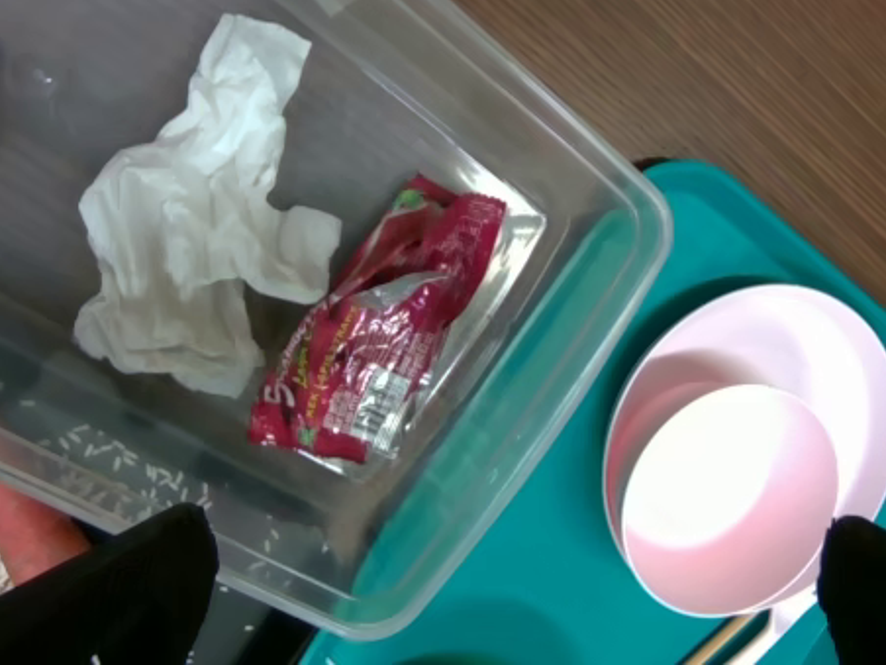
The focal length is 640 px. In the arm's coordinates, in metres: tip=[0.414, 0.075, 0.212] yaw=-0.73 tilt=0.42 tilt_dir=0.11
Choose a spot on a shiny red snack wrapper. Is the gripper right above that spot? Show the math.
Shiny red snack wrapper: pixel (345, 381)
Where the gripper would land: (397, 336)
Offset right in the picture ≈ -0.020 m
Offset up in the picture ≈ -0.018 m
Picture right, in the arm's axes = (cos(yaw), sin(yaw)) = (cos(-0.73), sin(-0.73)) = (0.745, -0.667)
Picture up, in the arm's axes = (-sin(yaw), cos(yaw)) = (0.667, 0.745)
Move = offset right × picture right + offset up × picture up = -0.020 × (0.745, -0.667) + (-0.018) × (0.667, 0.745) = (-0.027, 0.000) m
New position = tip + move = (0.414, 0.075) + (-0.027, 0.000) = (0.387, 0.075) m
Length of the move = √((-0.027)² + 0.000²) = 0.027 m
Lined up (within 0.02 m)? 0.027 ≥ 0.02, so no
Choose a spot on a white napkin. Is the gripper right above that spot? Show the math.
White napkin: pixel (189, 232)
Where the gripper would land: (397, 336)
Offset right in the picture ≈ -0.077 m
Offset up in the picture ≈ 0.041 m
Picture right, in the arm's axes = (cos(yaw), sin(yaw)) = (cos(-0.73), sin(-0.73)) = (0.745, -0.667)
Picture up, in the arm's axes = (-sin(yaw), cos(yaw)) = (0.667, 0.745)
Move = offset right × picture right + offset up × picture up = -0.077 × (0.745, -0.667) + 0.041 × (0.667, 0.745) = (-0.030, 0.082) m
New position = tip + move = (0.414, 0.075) + (-0.030, 0.082) = (0.384, 0.157) m
Length of the move = √((-0.030)² + 0.082²) = 0.087 m
Lined up (within 0.02 m)? 0.087 ≥ 0.02, so no
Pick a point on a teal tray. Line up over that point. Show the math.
Teal tray: pixel (541, 603)
Where the gripper would land: (397, 336)
Offset right in the picture ≈ 0.078 m
Offset up in the picture ≈ -0.159 m
Picture right, in the arm's axes = (cos(yaw), sin(yaw)) = (cos(-0.73), sin(-0.73)) = (0.745, -0.667)
Picture up, in the arm's axes = (-sin(yaw), cos(yaw)) = (0.667, 0.745)
Move = offset right × picture right + offset up × picture up = 0.078 × (0.745, -0.667) + (-0.159) × (0.667, 0.745) = (-0.048, -0.170) m
New position = tip + move = (0.414, 0.075) + (-0.048, -0.170) = (0.366, -0.095) m
Length of the move = √((-0.048)² + (-0.170)²) = 0.177 m
Already lined up (within 0.02 m)? 0.177 ≥ 0.02, so no
